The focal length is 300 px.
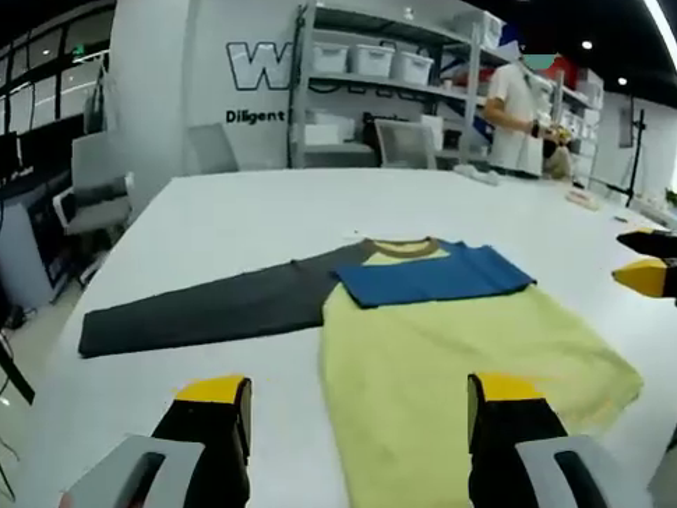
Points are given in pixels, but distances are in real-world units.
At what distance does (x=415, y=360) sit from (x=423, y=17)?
334.1 centimetres

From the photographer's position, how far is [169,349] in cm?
26.3

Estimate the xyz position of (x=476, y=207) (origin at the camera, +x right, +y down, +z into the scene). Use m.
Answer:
(0.385, -0.131, 0.760)

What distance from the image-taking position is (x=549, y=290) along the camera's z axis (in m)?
0.38

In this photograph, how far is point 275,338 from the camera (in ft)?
0.98

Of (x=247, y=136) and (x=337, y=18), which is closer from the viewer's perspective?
(x=337, y=18)

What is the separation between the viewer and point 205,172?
5.416ft

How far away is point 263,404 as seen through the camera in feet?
0.73

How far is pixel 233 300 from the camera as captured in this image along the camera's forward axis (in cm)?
34.6

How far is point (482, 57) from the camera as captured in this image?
2234 millimetres

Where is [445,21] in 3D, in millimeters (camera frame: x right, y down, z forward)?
(1113, -2537, 2334)

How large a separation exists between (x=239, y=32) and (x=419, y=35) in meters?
1.59

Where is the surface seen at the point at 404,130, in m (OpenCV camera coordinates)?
(0.357, -0.687, 1.521)

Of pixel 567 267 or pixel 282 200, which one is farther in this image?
pixel 282 200

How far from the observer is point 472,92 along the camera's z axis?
2127 millimetres

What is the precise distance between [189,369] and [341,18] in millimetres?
2480

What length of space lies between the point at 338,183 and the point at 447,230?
1.350ft

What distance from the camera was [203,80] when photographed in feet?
6.62

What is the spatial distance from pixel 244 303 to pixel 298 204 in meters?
0.38

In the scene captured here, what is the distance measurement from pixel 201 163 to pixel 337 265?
1.58 m

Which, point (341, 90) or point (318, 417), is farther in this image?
point (341, 90)

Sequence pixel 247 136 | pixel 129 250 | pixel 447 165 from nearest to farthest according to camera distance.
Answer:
pixel 129 250
pixel 247 136
pixel 447 165

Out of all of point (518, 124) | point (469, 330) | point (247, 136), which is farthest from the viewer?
point (247, 136)
